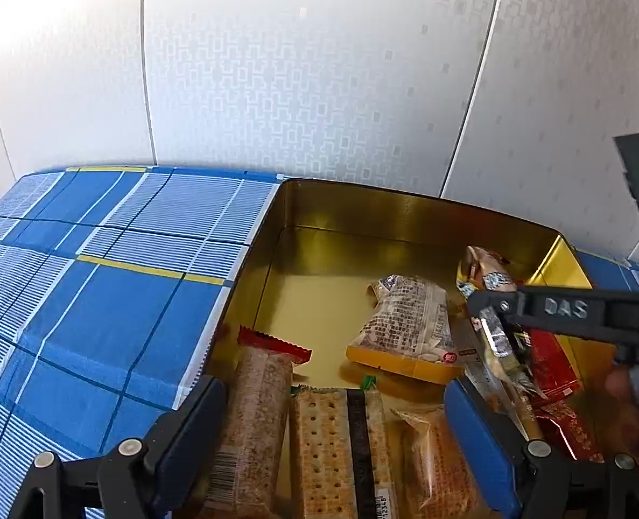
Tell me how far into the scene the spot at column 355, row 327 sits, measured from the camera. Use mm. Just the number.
229
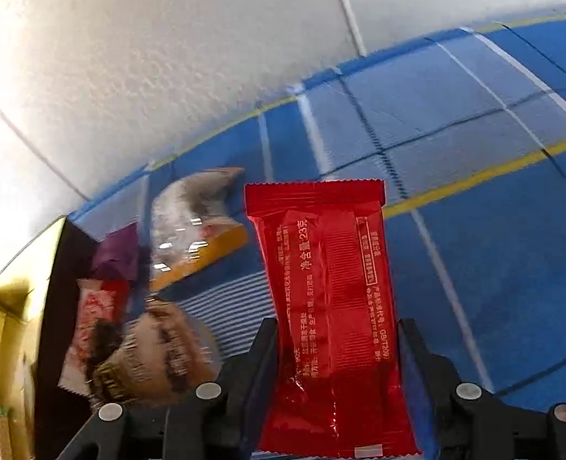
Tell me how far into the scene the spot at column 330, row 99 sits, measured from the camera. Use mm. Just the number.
261
